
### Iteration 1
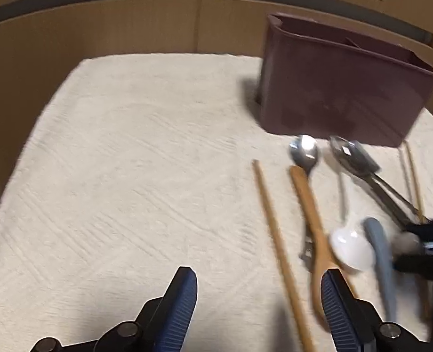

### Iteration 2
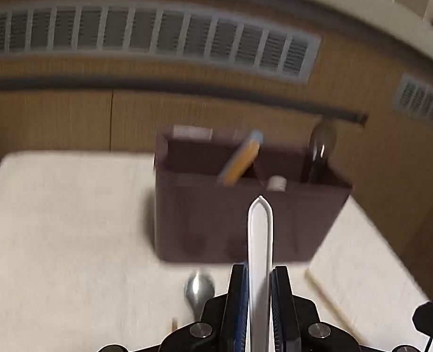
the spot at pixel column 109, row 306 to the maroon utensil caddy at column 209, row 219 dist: 0.121 m
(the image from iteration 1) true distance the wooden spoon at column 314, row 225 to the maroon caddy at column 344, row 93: 0.133 m
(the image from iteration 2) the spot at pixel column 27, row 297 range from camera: 0.210 m
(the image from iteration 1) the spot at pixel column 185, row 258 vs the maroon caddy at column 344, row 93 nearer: the spot at pixel column 185, row 258
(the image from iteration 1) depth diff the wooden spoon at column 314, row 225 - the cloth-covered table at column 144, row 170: -0.036 m
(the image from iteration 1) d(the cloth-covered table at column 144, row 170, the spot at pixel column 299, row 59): 0.160 m
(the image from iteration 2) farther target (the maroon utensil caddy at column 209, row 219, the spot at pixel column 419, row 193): the spot at pixel column 419, row 193
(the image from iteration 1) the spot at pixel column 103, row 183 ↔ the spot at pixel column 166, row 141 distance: 0.071 m
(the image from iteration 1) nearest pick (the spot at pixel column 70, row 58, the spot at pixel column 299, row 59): the spot at pixel column 299, row 59
